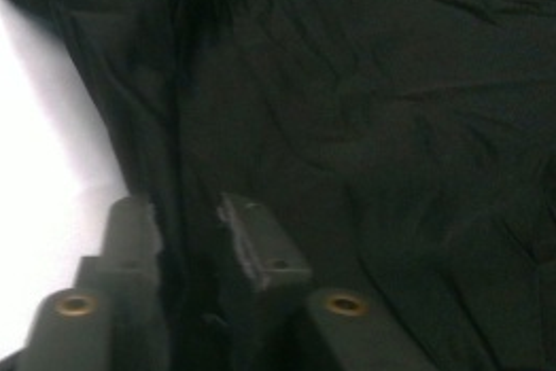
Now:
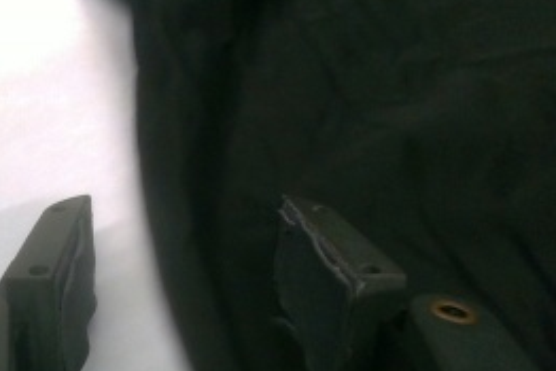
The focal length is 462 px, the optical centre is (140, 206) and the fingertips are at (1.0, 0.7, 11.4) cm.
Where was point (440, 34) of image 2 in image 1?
[377, 64]
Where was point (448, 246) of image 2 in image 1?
[387, 290]
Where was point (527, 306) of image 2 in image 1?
[459, 347]
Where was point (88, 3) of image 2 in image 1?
[16, 25]
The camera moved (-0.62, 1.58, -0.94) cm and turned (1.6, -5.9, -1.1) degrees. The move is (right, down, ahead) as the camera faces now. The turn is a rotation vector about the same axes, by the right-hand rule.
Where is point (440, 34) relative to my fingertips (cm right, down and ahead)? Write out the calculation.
In image 1: (377, 64)
Lens distortion: small
Without the rotation = (377, 64) rotated by (-1.6, 5.9, 1.1) degrees = (441, 75)
Parallax in y = 75 − 34 = 41 px
Pixels from centre = 75 − 206 = -131 px
Depth = (focal length × move down − pixels from centre × move ahead) / parallax = (462 × 1.58 − (-131) × (-0.94)) / 41 = (729.96 − 123.14) / 41 = 606.82 / 41 = 14.8 cm
Right of the camera = (x − centre x) × depth / focal length = (440 − 140) × 14.8 / 462 = 9.6 cm
Down from the camera = (y − centre y) × depth / focal length = (34 − 206) × 14.8 / 462 = -5.5 cm
Offset = (right, down, depth) − fingertips = (9.6, -5.5, 14.8) − (1.0, 0.7, 11.4) = (8.6, -6.2, 3.4) cm
Would closing now pinch that exact spot? no
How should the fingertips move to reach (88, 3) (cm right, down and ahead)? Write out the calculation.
In image 1: (16, 25)
Lens distortion: small
Without the rotation = (16, 25) rotated by (-1.6, 5.9, 1.1) degrees = (70, 42)
Parallax in y = 42 − 3 = 39 px
Pixels from centre = 42 − 206 = -164 px
Depth = (focal length × move down − pixels from centre × move ahead) / parallax = (462 × 1.58 − (-164) × (-0.94)) / 39 = (729.96 − 154.16) / 39 = 575.8 / 39 = 14.8 cm
Right of the camera = (x − centre x) × depth / focal length = (88 − 140) × 14.8 / 462 = -1.7 cm
Down from the camera = (y − centre y) × depth / focal length = (3 − 206) × 14.8 / 462 = -6.5 cm
Offset = (right, down, depth) − fingertips = (-1.7, -6.5, 14.8) − (1.0, 0.7, 11.4) = (-2.7, -7.2, 3.4) cm
Would closing now pinch that exact spot? no
